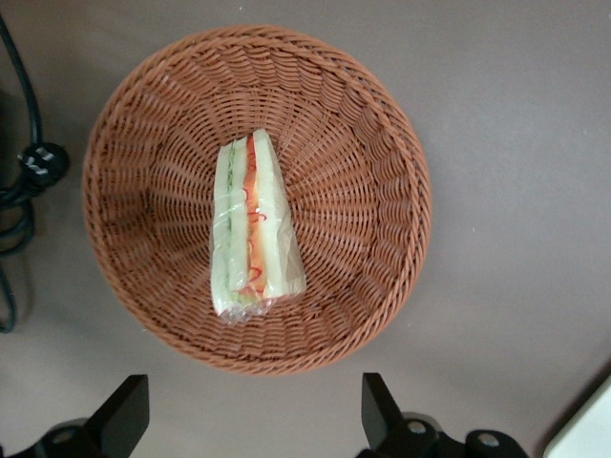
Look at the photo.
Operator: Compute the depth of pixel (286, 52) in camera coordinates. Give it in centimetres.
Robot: 27.7
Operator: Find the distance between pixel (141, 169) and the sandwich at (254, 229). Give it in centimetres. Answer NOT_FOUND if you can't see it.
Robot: 14.9
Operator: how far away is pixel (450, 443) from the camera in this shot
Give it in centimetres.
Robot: 10.4
